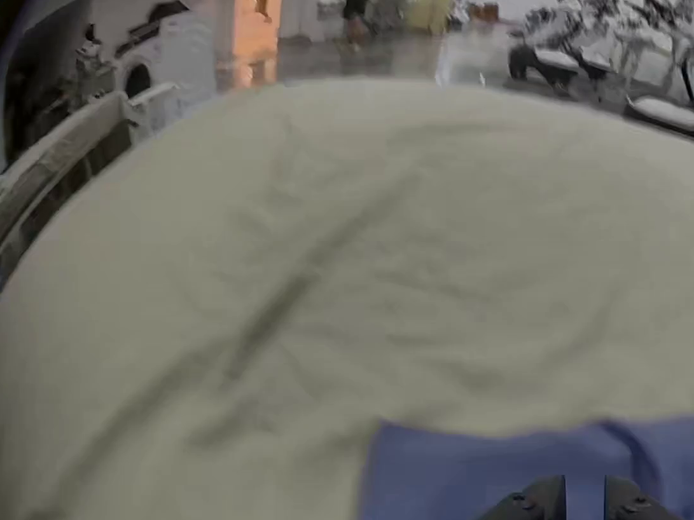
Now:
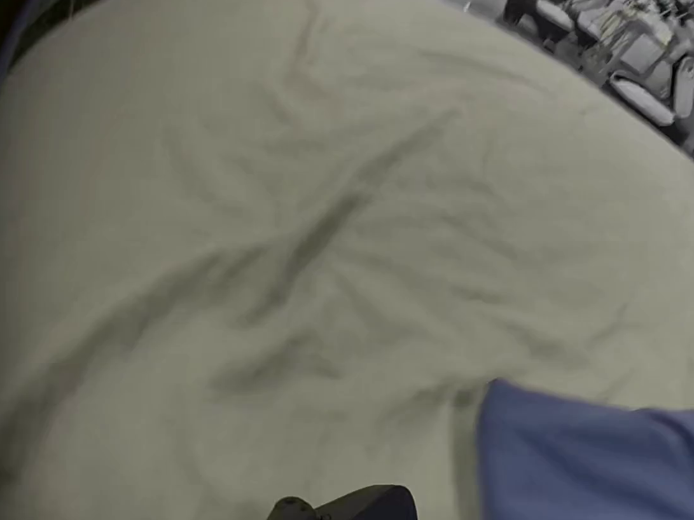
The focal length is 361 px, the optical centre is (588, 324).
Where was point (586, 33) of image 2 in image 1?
[595, 67]
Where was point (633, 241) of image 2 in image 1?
[625, 244]
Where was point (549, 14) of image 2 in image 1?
[551, 60]
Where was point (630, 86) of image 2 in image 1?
[649, 102]
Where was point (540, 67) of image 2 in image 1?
[526, 111]
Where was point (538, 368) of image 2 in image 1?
[475, 402]
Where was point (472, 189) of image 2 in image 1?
[423, 242]
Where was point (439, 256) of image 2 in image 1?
[378, 312]
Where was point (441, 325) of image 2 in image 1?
[371, 375]
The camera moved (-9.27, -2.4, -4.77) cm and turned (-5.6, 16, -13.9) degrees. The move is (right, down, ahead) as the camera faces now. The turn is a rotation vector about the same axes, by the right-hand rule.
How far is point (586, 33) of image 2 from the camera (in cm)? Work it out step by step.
Same point in image 1: (595, 67)
Lens distortion: too large to triangulate
Depth ≈ 362.1 cm
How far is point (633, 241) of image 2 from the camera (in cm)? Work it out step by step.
Same point in image 1: (625, 244)
Lens distortion: small
Without the rotation = (625, 244) rotated by (5.6, -16, 13.9) degrees = (547, 205)
Disparity in x = 547 - 633 = -86 px
Pixels from centre = 547 - 588 = -41 px
Depth = (focal length * move right - pixels from centre * move ahead) / disparity = (361 * (-9.27) - (-41) * (-4.77)) / (-86) = (-3346.47 - 195.57) / (-86) = -3542.04 / (-86) = 41.2 cm
